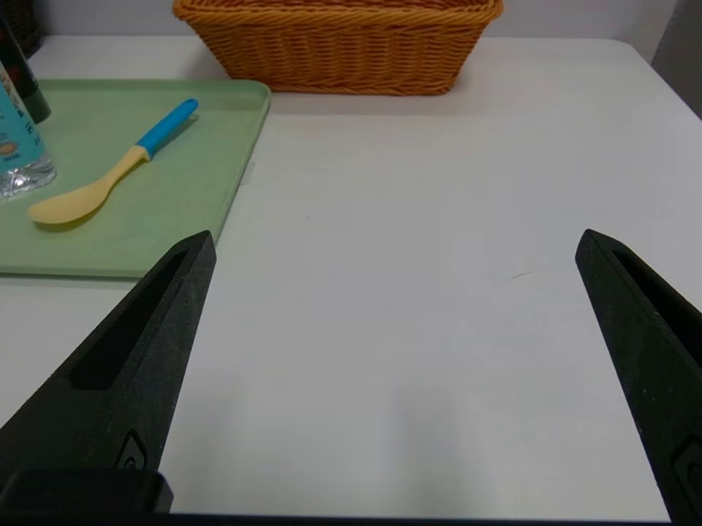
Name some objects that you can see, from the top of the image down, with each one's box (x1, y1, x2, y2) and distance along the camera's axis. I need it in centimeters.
1. brown wicker basket: [173, 0, 503, 95]; 42.4 cm
2. yellow spoon blue handle: [136, 99, 198, 160]; 38.7 cm

